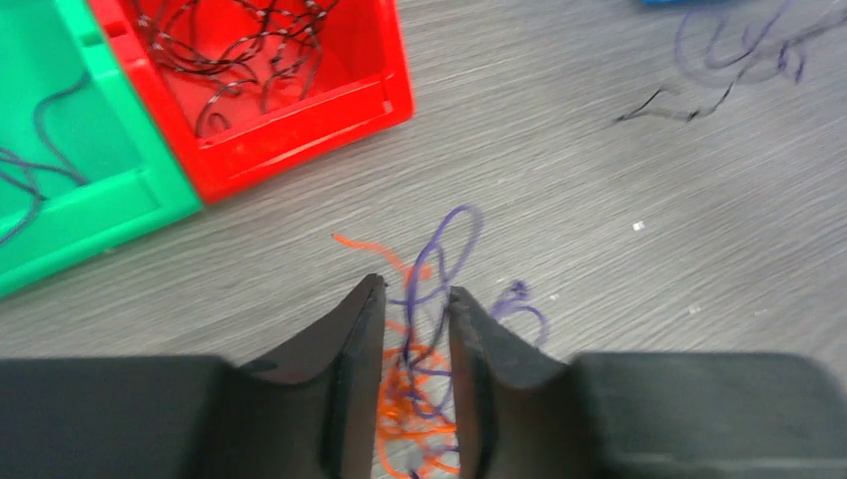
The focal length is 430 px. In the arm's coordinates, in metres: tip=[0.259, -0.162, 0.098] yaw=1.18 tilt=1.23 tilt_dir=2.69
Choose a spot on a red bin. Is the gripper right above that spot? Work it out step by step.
Red bin: at (300, 140)
Where the gripper would land: (388, 331)
Error right in the picture ≈ -0.051 m
Error up in the picture ≈ 0.087 m
Picture right, in the arm's axes = (cos(yaw), sin(yaw)) = (cos(1.18), sin(1.18)) = (0.381, 0.925)
Picture up, in the arm's axes = (-sin(yaw), cos(yaw)) = (-0.925, 0.381)
Move = error right * picture right + error up * picture up = -0.051 * (0.381, 0.925) + 0.087 * (-0.925, 0.381) = (-0.100, -0.014) m
Target = tip + move = (0.259, -0.162) + (-0.100, -0.014) = (0.159, -0.176) m
Distance to move = sqrt((-0.100)^2 + (-0.014)^2) = 0.101 m
Lined up (within 0.02 m)? 0.101 >= 0.02, so no
